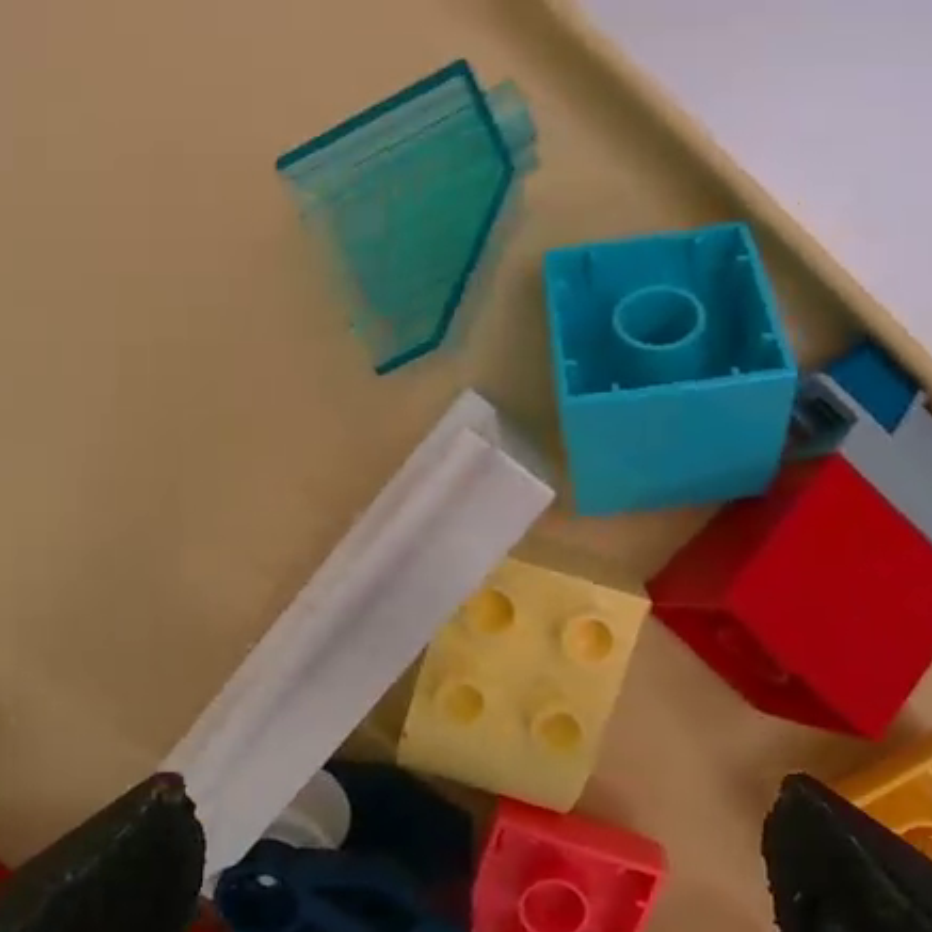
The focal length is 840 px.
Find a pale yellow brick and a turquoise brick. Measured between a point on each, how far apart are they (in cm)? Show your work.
Pale yellow brick: at (523, 681), depth ≈ 13.6 cm
Turquoise brick: at (666, 363), depth ≈ 12.0 cm
Difference in the image plane ≈ 5.3 cm
Depth difference = 13.6 - 12.0 = 1.6 cm
Straight-line distance = √(difference in the image plane² + depth difference²) = √(5.3² + 1.6²) = 5.5 cm
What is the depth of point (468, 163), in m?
0.11
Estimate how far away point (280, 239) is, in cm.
14.3
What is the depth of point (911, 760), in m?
0.13
